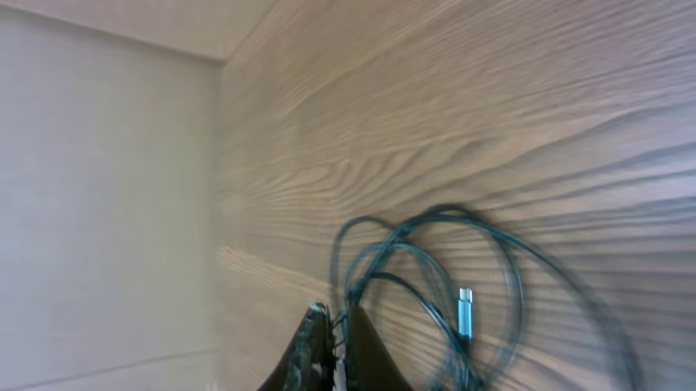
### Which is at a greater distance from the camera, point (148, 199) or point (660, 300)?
point (148, 199)

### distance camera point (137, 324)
about 69.9 centimetres

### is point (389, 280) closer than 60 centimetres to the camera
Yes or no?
yes

